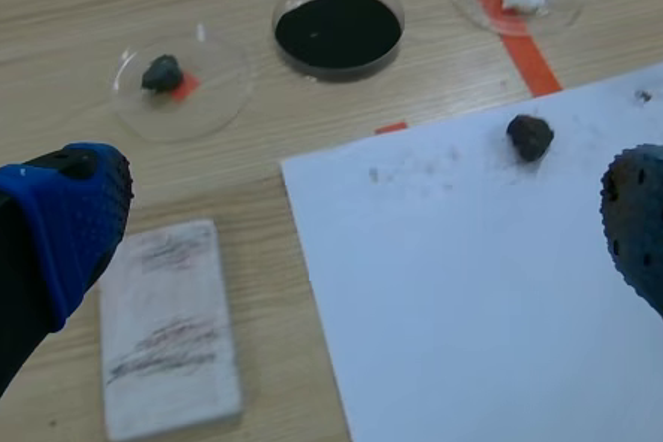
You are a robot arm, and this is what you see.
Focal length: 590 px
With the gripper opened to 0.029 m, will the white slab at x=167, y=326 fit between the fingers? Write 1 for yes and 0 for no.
0
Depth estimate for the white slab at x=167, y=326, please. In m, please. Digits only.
0.282
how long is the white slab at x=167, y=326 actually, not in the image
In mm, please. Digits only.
99
